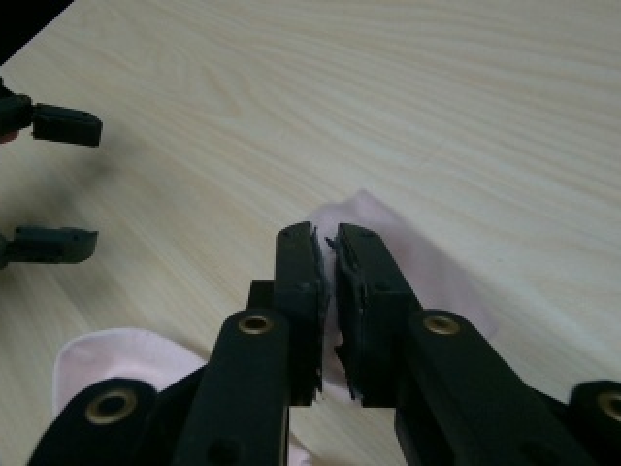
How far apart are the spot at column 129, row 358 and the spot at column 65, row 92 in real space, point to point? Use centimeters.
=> Approx. 26.6 centimeters
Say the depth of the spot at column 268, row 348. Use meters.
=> Approx. 0.068 meters
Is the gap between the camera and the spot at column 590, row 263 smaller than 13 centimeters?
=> Nope
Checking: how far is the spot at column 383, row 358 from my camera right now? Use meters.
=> Approx. 0.082 meters
